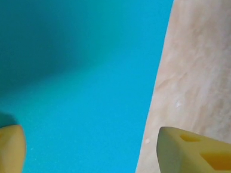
how much distance between gripper fingers and the teal sheet @ 51,26
Answer in a sentence. I estimate 4.8 cm.
